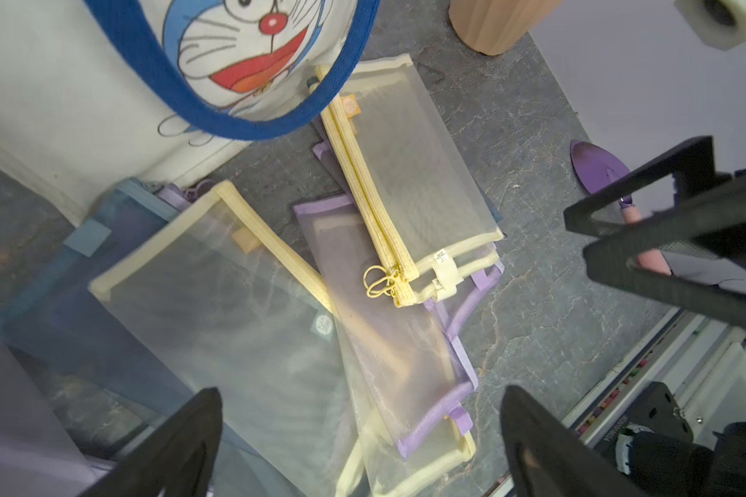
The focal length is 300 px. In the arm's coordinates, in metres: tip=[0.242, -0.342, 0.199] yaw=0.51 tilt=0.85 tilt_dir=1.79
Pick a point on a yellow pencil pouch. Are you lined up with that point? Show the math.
Yellow pencil pouch: pixel (409, 179)
Going straight down, the gripper lands at: (287, 369)
Gap right in the image: about 0.104 m
Gap up in the image: about 0.164 m
Image right, in the arm's axes = (cos(yaw), sin(yaw)) = (cos(0.51), sin(0.51)) = (0.873, 0.488)
Image up, in the arm's axes = (-sin(yaw), cos(yaw)) = (-0.488, 0.873)
Move = gap right * image right + gap up * image up = 0.104 * (0.873, 0.488) + 0.164 * (-0.488, 0.873) = (0.011, 0.194) m
Goal = tip + move = (0.242, -0.342) + (0.011, 0.194) = (0.253, -0.148) m
Distance to move = sqrt(0.011^2 + 0.194^2) = 0.194 m
Lined up (within 0.02 m)? 0.194 >= 0.02, so no
